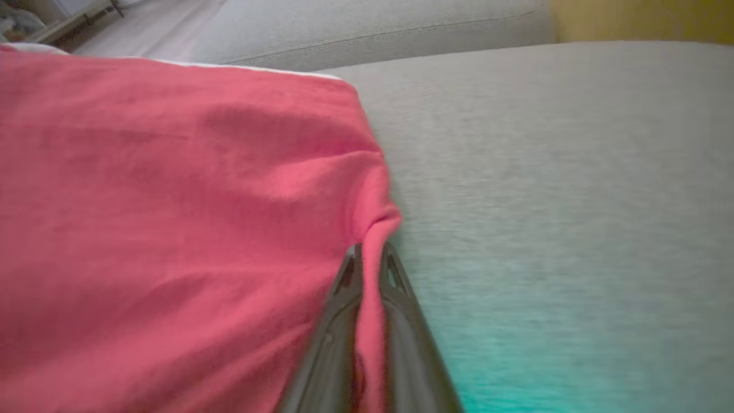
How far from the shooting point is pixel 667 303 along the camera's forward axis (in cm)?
8.9

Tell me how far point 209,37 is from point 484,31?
0.406 metres

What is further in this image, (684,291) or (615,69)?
(615,69)

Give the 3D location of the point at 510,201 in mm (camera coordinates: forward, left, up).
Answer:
(120, -61, 12)

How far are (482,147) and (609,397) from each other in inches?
4.40

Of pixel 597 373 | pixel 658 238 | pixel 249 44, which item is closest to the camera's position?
pixel 597 373

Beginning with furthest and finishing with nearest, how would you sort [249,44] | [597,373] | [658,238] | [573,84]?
[249,44] → [573,84] → [658,238] → [597,373]

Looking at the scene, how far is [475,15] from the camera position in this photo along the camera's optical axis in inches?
14.04

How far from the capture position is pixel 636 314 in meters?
0.089

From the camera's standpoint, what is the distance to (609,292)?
0.094 m

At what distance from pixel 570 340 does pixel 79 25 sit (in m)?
3.165

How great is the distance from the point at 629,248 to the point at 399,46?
1.203ft

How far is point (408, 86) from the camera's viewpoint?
0.646ft

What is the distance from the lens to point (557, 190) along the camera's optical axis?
0.121 m

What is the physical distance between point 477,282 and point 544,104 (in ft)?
0.423

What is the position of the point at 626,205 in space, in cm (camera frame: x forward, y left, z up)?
(11.3, -10.7, 1.0)

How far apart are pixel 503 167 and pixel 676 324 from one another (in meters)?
0.084

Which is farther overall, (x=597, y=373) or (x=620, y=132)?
(x=620, y=132)

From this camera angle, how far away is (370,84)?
20.7 centimetres

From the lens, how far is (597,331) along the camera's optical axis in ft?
0.287

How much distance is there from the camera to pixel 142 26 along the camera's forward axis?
1948mm

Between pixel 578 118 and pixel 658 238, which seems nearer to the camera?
pixel 658 238

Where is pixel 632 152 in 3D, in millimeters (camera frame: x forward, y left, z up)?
(130, -127, 37)
